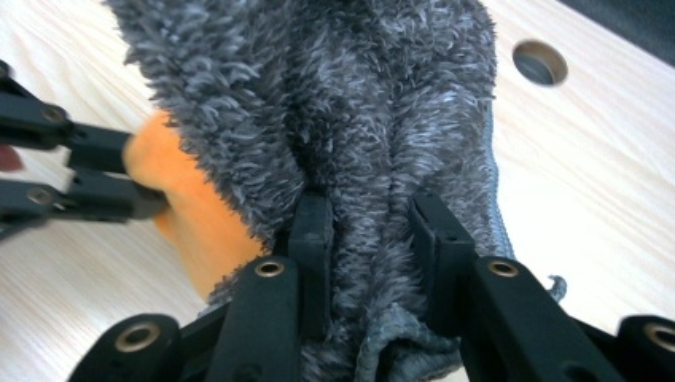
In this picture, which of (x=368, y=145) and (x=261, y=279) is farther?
(x=368, y=145)

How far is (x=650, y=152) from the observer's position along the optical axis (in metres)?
0.279

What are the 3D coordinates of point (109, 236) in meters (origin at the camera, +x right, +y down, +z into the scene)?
(-0.135, 0.027, 0.204)

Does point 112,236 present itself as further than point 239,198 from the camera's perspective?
Yes

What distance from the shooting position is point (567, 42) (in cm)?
31.4

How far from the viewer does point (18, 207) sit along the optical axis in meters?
0.110

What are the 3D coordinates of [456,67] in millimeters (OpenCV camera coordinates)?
(35, -36, 102)

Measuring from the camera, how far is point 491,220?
11.0cm

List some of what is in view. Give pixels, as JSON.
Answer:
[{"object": "orange plush", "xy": [190, 215]}]

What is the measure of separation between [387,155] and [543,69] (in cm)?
28.0

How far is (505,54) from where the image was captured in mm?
297

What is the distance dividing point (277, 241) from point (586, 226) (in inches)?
9.90

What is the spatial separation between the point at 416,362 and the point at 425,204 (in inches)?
1.46

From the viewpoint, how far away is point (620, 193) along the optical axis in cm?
26.0

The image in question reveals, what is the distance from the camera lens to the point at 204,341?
0.215ft

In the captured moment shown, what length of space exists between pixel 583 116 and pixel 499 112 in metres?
0.075

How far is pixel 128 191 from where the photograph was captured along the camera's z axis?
133 millimetres

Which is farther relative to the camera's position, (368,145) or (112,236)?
(112,236)
